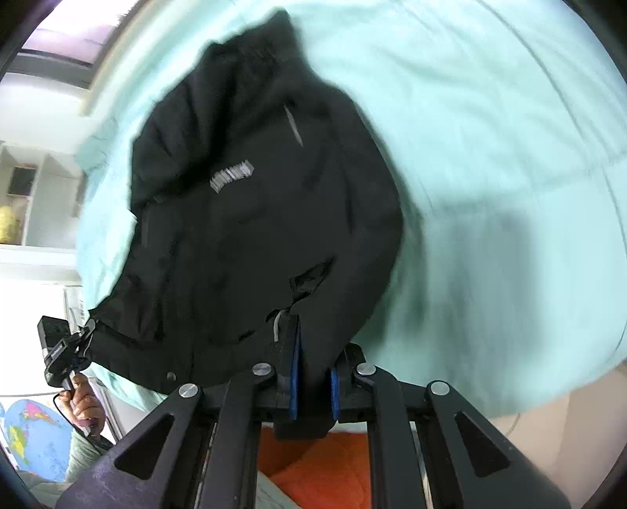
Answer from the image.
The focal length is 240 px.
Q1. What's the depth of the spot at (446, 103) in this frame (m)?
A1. about 0.173 meters

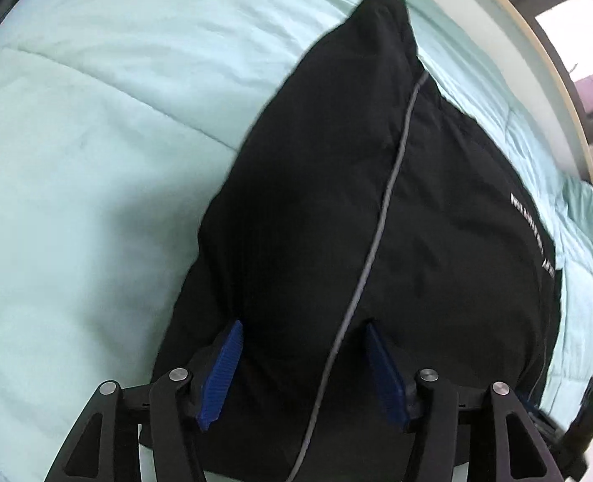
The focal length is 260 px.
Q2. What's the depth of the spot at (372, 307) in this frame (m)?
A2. about 0.121 meters

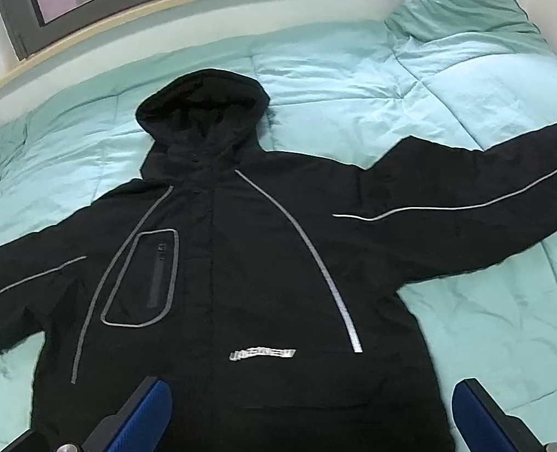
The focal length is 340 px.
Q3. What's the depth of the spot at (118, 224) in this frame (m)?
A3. about 0.554 meters

